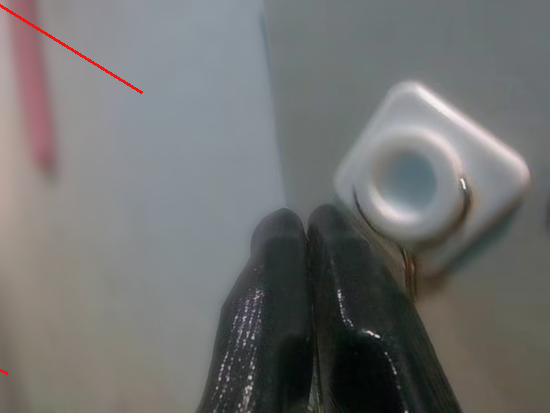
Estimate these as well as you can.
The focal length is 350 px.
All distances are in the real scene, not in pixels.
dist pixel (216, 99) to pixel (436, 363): 14.0 cm.
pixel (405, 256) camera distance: 9.6 cm.
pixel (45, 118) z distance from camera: 41.2 cm.
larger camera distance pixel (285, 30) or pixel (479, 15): Pixel (285, 30).
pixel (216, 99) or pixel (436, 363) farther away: Pixel (216, 99).
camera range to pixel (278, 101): 13.3 cm.
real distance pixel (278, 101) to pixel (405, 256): 7.3 cm.
